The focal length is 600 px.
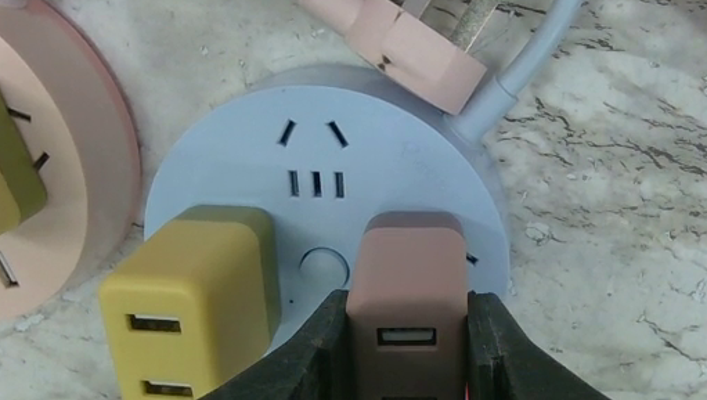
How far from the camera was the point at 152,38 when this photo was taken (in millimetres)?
193

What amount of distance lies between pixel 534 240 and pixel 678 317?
5.8 centimetres

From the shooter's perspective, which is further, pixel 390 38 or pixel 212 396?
pixel 390 38

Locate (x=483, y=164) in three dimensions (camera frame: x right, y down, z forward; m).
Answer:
(0.037, -0.010, 0.168)

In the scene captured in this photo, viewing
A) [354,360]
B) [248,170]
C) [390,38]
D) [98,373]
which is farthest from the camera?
[98,373]

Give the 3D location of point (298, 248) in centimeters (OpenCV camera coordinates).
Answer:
(-1.5, 1.4, 17.5)

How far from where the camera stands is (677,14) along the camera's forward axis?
0.157 meters

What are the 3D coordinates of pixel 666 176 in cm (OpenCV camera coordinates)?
(9.6, -0.8, 17.3)

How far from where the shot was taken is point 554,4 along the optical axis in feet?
0.488

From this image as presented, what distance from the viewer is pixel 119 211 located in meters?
0.202

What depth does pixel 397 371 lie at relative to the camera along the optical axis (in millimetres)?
129

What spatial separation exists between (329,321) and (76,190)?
0.100 meters

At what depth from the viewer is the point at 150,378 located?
0.471 feet

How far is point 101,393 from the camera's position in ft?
0.830

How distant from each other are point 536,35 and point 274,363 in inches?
4.20

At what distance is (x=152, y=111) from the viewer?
0.663 ft

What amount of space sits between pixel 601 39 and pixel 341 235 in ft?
0.303

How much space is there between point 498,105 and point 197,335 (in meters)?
0.095

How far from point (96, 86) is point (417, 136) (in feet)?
0.325

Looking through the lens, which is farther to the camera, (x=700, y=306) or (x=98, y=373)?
(x=98, y=373)

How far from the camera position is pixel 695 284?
0.183 meters

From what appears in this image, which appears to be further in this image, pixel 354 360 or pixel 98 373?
pixel 98 373

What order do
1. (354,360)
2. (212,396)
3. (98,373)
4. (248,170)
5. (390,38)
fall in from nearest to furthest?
(212,396)
(354,360)
(390,38)
(248,170)
(98,373)
